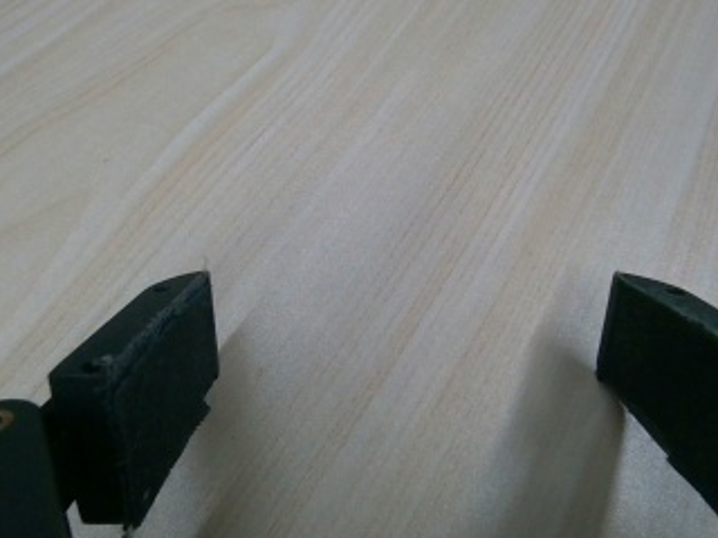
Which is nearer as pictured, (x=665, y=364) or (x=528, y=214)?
(x=665, y=364)

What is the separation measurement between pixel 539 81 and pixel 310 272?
0.294 ft

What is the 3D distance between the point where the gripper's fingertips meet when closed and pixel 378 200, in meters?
0.027

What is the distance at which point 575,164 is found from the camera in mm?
127

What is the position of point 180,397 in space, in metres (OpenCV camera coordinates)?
(-0.028, 0.020, 0.077)

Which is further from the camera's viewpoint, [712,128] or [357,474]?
[712,128]

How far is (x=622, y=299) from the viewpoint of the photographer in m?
0.084

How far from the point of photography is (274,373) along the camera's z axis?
10.3 cm

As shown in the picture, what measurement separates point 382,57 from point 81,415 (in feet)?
0.417

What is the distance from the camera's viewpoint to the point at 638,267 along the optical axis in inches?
4.45

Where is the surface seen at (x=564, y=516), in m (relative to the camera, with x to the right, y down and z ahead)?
(0.038, 0.046, 0.089)

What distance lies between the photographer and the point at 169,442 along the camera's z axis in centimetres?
7.4

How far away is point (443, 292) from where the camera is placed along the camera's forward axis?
0.364ft

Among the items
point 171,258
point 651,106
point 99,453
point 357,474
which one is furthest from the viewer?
point 651,106

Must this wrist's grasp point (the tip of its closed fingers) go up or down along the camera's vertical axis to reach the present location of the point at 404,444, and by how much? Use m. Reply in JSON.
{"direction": "down", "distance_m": 0.027}

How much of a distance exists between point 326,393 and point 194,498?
0.031m

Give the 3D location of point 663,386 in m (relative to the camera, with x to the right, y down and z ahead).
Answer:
(0.048, 0.019, 0.075)

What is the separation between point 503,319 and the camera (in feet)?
0.354

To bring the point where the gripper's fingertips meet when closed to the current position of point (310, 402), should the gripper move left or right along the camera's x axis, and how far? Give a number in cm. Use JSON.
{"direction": "left", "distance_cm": 2.1}

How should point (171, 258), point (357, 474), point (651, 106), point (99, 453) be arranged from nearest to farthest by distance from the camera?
point (99, 453)
point (357, 474)
point (171, 258)
point (651, 106)

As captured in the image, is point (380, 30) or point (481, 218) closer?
point (481, 218)

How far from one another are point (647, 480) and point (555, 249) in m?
0.052

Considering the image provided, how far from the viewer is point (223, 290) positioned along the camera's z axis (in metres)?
0.112

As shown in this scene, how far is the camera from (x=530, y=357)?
0.104 metres

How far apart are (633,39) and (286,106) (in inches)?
4.36

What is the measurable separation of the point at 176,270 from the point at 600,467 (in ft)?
0.328

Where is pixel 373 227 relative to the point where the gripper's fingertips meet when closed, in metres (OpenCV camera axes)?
(-0.008, -0.018, 0.006)
